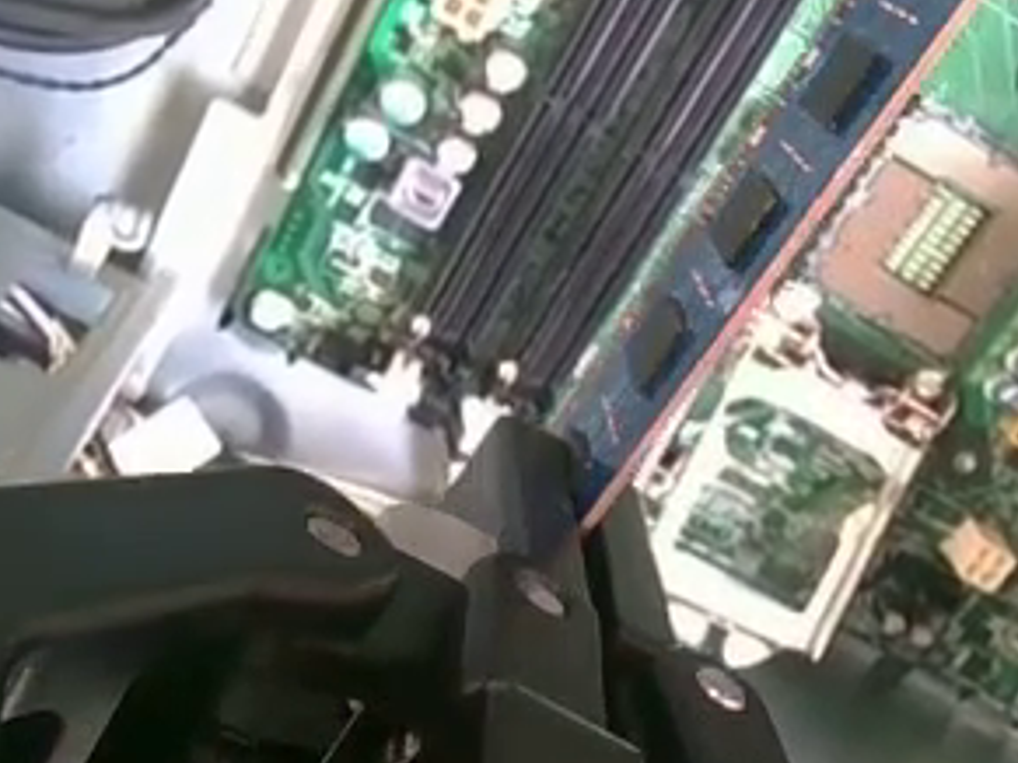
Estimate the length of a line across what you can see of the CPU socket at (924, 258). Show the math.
Real size ≈ 3.9 cm
Edges: (881, 325), (993, 156)
Apparent size = sqrt((993 - 881)^2 + (325 - 156)^2) = 203 px
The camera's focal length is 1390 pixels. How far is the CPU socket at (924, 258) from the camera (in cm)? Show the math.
Distance from the camera = focal length * real size / apparent size = 1390 * 3.9 / 203 = 26.7 cm
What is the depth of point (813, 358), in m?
0.287
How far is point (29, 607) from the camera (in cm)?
8.4
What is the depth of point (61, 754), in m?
0.092
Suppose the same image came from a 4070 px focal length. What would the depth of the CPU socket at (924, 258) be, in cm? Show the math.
Distance from the camera = focal length * real size / apparent size = 4070 * 3.9 / 203 = 78.2 cm
